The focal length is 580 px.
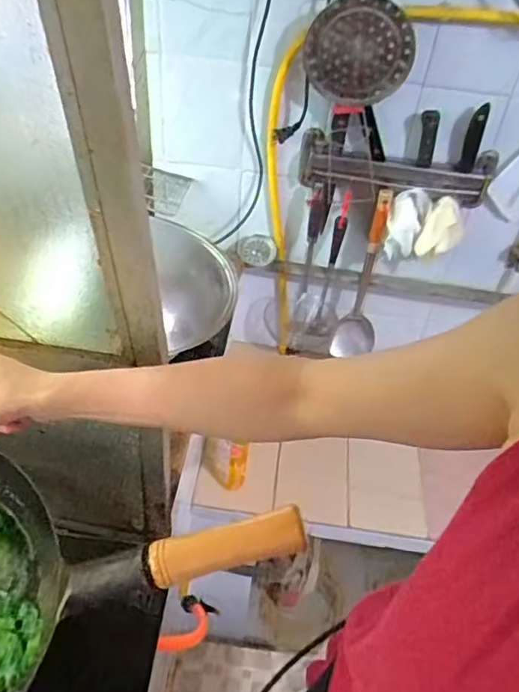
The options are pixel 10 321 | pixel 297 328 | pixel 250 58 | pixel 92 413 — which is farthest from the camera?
pixel 297 328

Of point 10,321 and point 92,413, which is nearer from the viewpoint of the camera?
point 92,413

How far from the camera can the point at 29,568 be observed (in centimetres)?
52.0

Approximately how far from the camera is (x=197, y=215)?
1132 millimetres

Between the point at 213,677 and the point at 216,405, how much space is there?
98.5 centimetres

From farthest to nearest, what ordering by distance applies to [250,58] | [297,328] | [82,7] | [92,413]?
[297,328]
[250,58]
[92,413]
[82,7]

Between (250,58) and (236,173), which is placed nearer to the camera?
(250,58)

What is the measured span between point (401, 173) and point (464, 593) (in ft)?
2.876

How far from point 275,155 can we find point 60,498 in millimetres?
681

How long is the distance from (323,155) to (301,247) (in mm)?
193

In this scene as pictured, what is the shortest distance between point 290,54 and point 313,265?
0.392 m

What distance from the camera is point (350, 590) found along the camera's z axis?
5.483 feet

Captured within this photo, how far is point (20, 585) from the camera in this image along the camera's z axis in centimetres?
51.0

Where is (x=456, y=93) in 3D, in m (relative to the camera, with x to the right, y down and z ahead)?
(0.319, -0.410, 0.924)

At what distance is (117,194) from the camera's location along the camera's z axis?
15.69 inches

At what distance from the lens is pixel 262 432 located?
0.449m

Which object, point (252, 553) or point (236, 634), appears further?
point (236, 634)

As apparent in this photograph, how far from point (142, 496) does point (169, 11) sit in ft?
2.456

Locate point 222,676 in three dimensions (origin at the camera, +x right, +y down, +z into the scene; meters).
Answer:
(-0.077, 0.681, 1.197)

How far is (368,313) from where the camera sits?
4.022 ft

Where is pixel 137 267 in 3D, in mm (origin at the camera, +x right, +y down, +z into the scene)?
(-97, -63, 458)

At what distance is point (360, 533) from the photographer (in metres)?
1.084

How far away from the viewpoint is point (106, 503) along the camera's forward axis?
2.415ft
